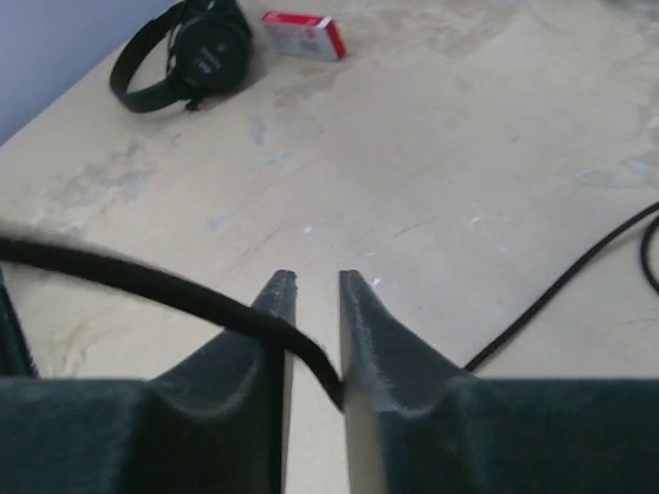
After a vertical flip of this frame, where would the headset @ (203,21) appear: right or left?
left
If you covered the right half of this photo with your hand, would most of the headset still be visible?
yes
